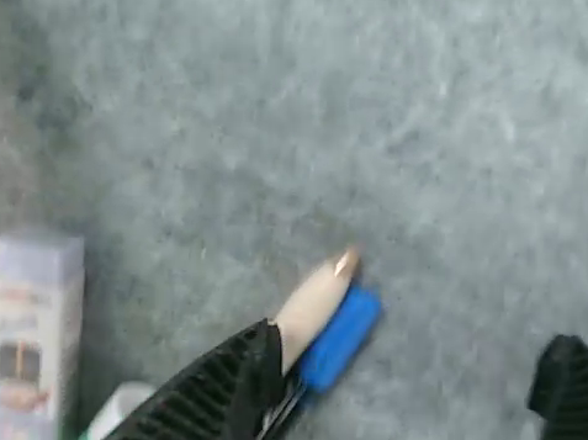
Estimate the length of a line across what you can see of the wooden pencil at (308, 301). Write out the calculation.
Actual span ≈ 1.1 cm
Edge pixels: (293, 290), (330, 317)
Span in pixels = √((330 − 293)² + (317 − 290)²) = 46 px
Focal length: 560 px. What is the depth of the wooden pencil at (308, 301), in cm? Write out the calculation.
Distance = focal length × actual span ÷ span in pixels = 560 × 1.1 ÷ 46 = 13.4 cm
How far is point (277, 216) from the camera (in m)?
0.131
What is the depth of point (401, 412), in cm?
14.6
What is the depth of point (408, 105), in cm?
12.1
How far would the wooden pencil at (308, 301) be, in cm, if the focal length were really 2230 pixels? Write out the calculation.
Distance = focal length × actual span ÷ span in pixels = 2230 × 1.1 ÷ 46 = 53.3 cm
